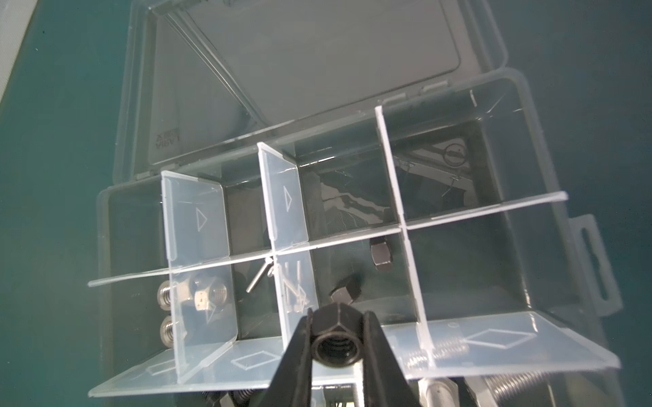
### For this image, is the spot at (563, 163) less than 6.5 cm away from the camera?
nope

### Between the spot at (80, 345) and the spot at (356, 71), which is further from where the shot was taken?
the spot at (80, 345)

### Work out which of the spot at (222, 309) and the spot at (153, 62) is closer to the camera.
the spot at (222, 309)

